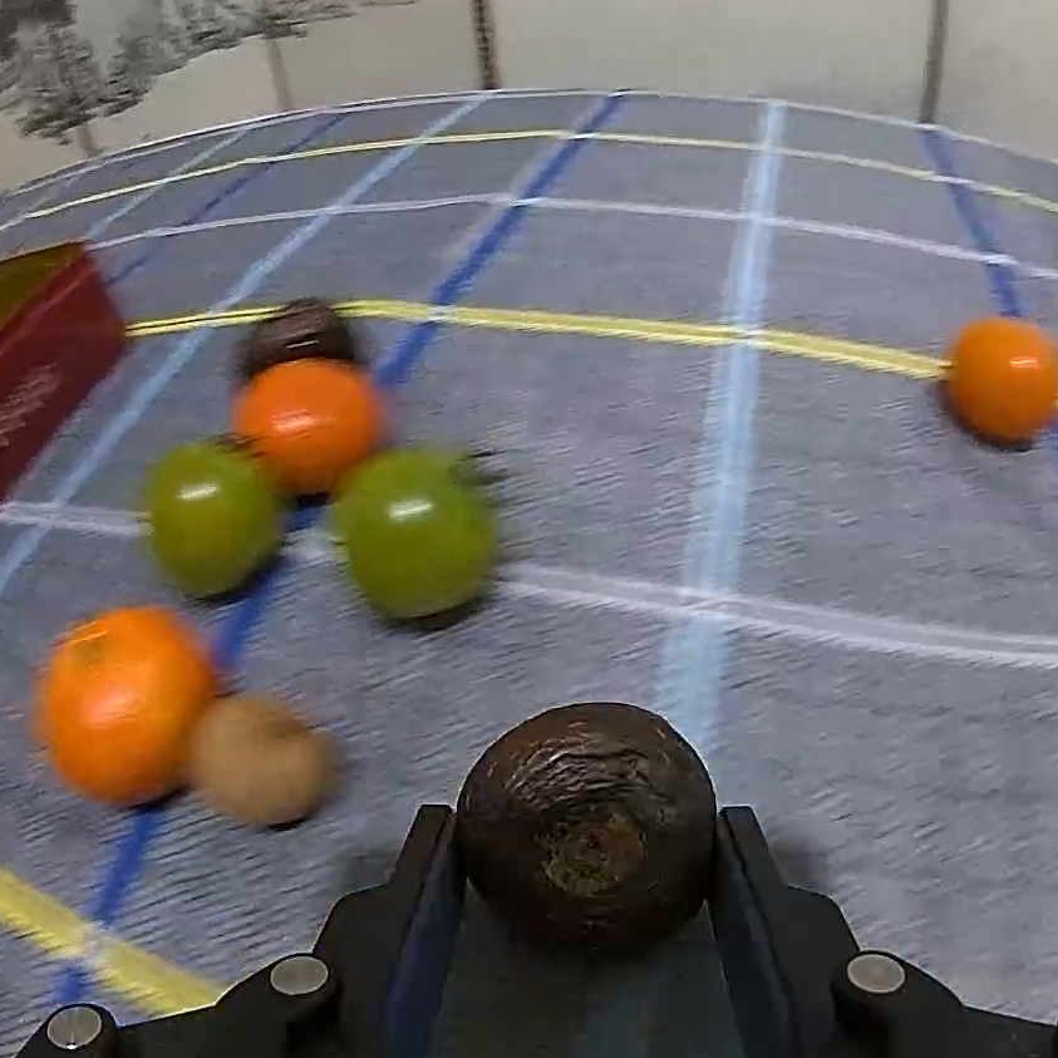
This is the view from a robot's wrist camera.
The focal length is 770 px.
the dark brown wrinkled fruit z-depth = 10.4 cm
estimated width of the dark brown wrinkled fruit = 3.7 cm
